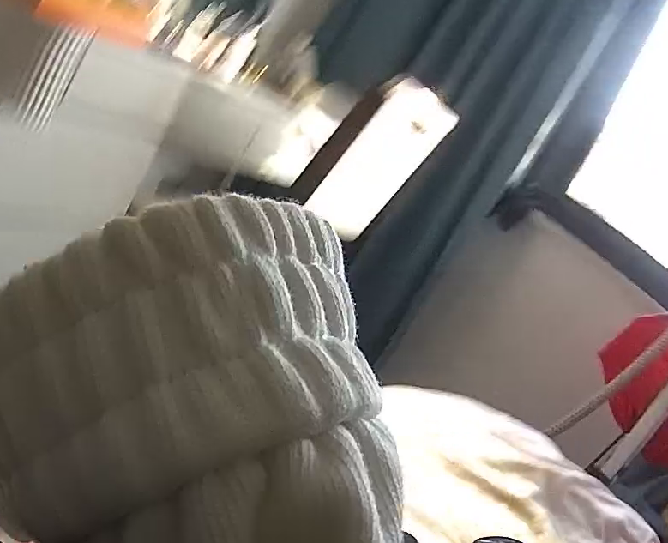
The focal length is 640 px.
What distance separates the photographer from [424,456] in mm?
544

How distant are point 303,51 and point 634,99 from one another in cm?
99.3

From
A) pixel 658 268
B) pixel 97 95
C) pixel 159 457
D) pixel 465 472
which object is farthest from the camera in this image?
pixel 658 268

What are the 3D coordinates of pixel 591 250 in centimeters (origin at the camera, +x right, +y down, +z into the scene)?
(72.2, -7.4, 171.2)

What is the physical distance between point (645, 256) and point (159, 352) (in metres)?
1.802

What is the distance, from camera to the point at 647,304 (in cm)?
162.0

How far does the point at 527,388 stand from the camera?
176.0cm

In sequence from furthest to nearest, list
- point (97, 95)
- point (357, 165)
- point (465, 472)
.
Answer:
point (357, 165) → point (97, 95) → point (465, 472)

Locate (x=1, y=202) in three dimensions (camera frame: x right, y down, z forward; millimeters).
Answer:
(-530, -123, 942)

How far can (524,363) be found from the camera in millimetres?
1769

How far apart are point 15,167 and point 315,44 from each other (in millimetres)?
1336

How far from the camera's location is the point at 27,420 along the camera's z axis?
0.244 ft

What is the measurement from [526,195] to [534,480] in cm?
134.1

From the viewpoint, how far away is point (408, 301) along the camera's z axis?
74.17 inches

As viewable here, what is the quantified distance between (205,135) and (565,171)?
3.665ft

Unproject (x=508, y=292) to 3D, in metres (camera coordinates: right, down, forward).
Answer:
(0.503, 0.050, 1.810)

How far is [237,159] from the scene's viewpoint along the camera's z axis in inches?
55.10

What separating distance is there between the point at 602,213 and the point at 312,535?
6.252 feet

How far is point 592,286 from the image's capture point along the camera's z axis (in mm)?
1701

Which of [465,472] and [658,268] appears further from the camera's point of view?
[658,268]

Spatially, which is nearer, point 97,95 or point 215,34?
point 97,95

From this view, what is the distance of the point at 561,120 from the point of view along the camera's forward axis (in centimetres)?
185.0

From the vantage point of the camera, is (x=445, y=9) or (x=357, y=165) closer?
(x=357, y=165)
